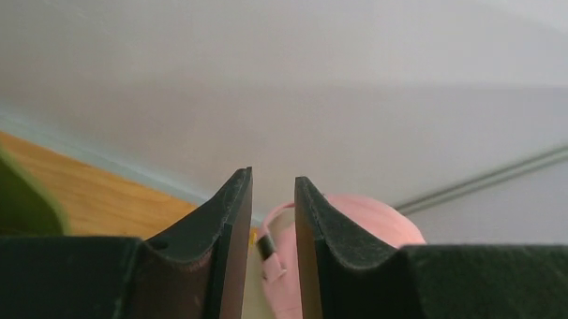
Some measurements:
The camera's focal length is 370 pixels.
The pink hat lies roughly 0.214 m from the fingertips.
